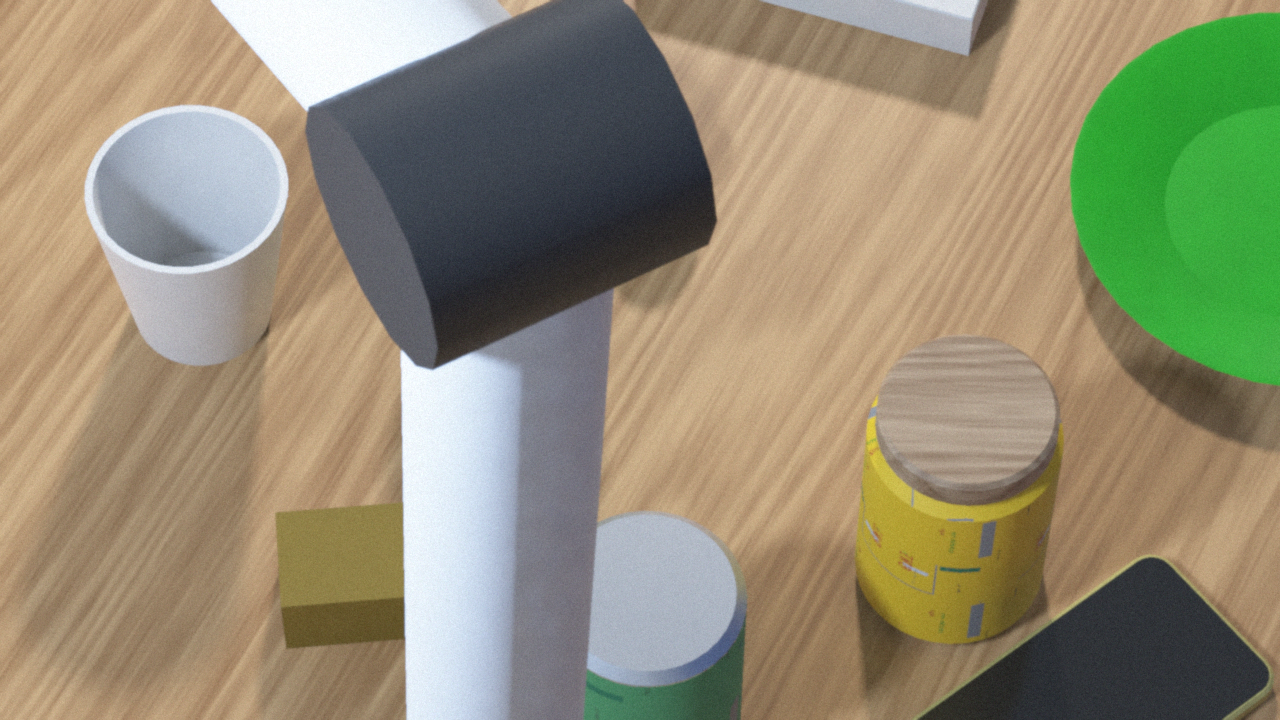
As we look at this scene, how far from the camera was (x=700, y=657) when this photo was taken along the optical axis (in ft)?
5.40

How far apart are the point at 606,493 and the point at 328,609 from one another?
132mm

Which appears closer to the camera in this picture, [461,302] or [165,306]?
[461,302]

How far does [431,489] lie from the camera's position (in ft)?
3.53

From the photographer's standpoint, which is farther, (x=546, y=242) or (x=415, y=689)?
(x=415, y=689)

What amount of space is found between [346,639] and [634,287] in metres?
0.20

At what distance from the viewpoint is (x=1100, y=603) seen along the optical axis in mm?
1773

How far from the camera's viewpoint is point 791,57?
6.306ft

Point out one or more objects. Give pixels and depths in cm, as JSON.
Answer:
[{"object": "jar", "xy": [958, 488], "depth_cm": 167.0}]

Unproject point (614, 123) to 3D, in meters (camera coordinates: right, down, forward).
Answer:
(-0.005, -0.050, 0.954)

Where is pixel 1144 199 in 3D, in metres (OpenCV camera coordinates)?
(0.211, -0.067, 1.875)

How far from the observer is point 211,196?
183.7 centimetres

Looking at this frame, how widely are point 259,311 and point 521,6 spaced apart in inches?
8.01

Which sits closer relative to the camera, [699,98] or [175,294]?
[175,294]

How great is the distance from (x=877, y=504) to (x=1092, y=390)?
0.530ft

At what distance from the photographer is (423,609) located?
114.2 centimetres

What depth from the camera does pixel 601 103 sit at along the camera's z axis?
95.4cm

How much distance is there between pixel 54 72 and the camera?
1916 millimetres
